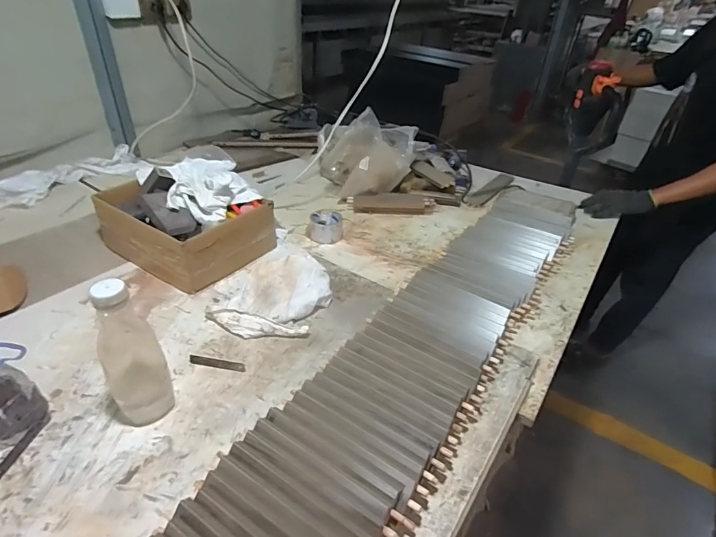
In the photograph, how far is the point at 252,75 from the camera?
5.466 feet

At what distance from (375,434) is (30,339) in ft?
2.059

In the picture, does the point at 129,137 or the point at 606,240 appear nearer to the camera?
the point at 606,240

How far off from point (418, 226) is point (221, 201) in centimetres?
54.7

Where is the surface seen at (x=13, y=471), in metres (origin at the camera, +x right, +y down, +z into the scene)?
(-0.456, 0.269, 0.567)

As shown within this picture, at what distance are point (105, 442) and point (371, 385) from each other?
38.4 cm

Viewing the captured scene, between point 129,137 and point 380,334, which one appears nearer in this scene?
point 380,334

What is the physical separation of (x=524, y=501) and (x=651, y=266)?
3.666ft

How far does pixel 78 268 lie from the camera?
1075mm

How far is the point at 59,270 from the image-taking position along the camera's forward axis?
1054 millimetres

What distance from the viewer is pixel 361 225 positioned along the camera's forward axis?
47.26 inches

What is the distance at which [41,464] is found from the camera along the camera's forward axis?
576mm

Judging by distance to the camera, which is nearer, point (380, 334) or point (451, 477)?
point (451, 477)

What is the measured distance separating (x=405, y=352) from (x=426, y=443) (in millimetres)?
166

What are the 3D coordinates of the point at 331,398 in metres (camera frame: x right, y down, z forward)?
(-0.038, 0.188, 0.613)

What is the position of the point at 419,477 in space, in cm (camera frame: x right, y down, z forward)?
(7.7, 26.0, 52.3)

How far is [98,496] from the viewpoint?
54.1cm

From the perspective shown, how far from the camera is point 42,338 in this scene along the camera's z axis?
753 mm

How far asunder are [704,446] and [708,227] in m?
0.898

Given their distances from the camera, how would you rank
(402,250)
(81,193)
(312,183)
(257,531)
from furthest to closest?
(312,183)
(81,193)
(402,250)
(257,531)

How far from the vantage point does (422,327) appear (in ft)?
2.482

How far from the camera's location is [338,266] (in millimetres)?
989

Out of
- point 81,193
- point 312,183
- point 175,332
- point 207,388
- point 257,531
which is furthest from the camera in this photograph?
point 312,183
